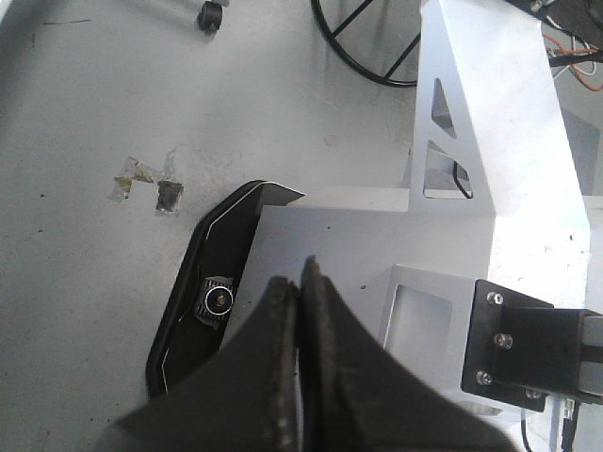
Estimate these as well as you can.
Operator: Which is closer to where the photo was taken from, point (x=559, y=253) or point (x=111, y=324)?
Robot: point (x=559, y=253)
Operator: Which is closer to where the photo was taken from, point (x=328, y=142) or point (x=467, y=169)?
Robot: point (x=467, y=169)
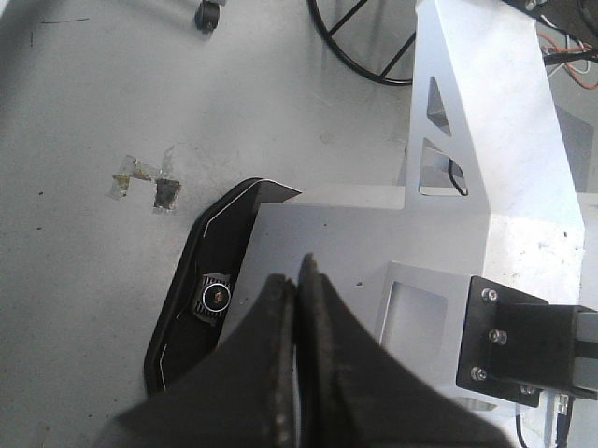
Operator: Which is closer to where the photo was taken from, point (x=220, y=80) or point (x=334, y=259)?
Robot: point (x=334, y=259)
Operator: Which is closer to where the photo was taken from, point (x=582, y=319) or point (x=136, y=178)?
Robot: point (x=582, y=319)
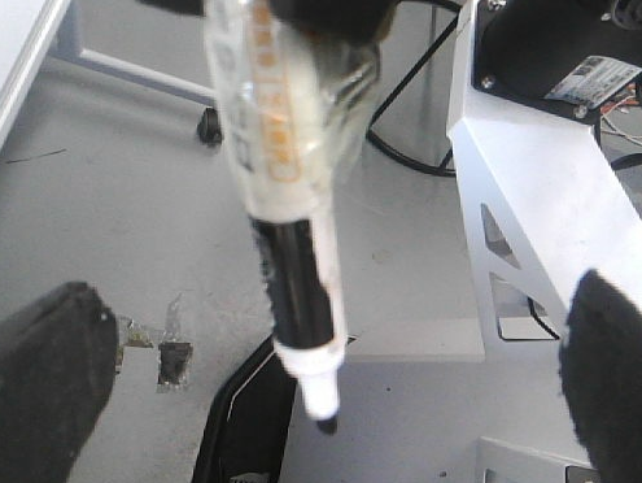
Operator: Which is closer to where the photo was taken from, point (x=487, y=425) or point (x=117, y=188)?
Robot: point (x=487, y=425)
Operator: Which is closer to where the photo was taken from, point (x=225, y=438) or point (x=579, y=330)?
Robot: point (x=579, y=330)
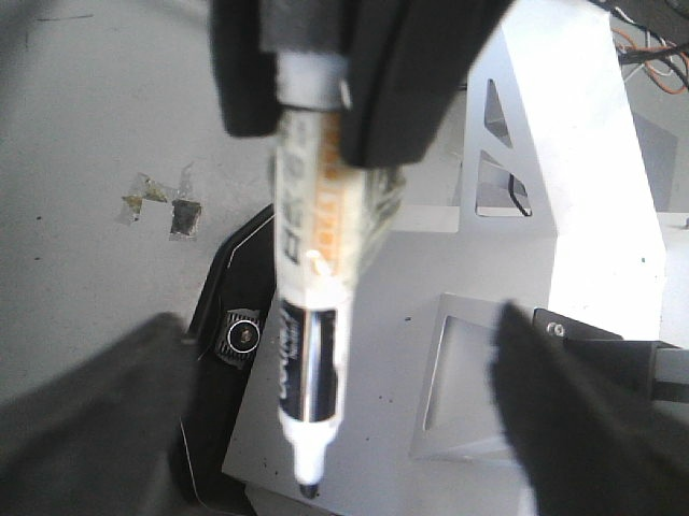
Operator: Which is closer to where the photo was taken from, point (x=359, y=348) or point (x=207, y=482)?
Robot: point (x=359, y=348)
Operator: Which is closer to where the photo was taken from, point (x=464, y=61) or point (x=345, y=470)?
Robot: point (x=464, y=61)
